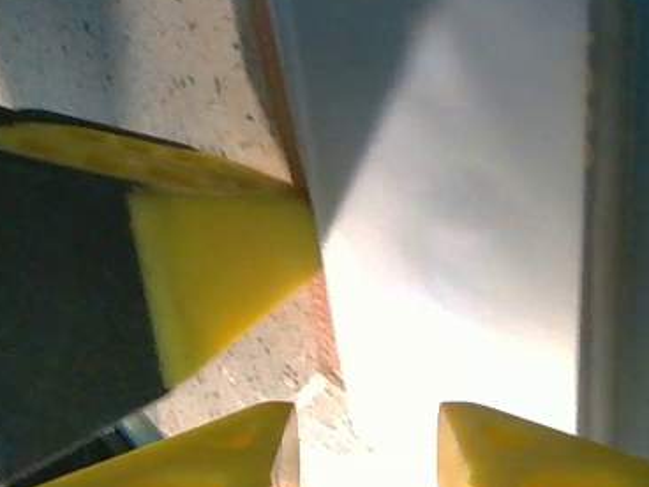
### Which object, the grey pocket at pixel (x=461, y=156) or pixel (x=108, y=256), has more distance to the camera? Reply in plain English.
Comparing how far the grey pocket at pixel (x=461, y=156) and pixel (x=108, y=256) are from the camera, the farther is pixel (x=108, y=256).

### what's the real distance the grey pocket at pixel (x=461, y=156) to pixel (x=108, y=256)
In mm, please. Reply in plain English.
The distance of the grey pocket at pixel (x=461, y=156) from pixel (x=108, y=256) is about 58mm.

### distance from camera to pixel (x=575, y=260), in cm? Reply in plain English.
From the lens, pixel (x=575, y=260) is about 7.8cm away.

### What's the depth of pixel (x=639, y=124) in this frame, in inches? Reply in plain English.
Pixel (x=639, y=124) is at a depth of 2.7in.

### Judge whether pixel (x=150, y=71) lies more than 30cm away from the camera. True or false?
False.

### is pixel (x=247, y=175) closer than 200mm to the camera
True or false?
True.

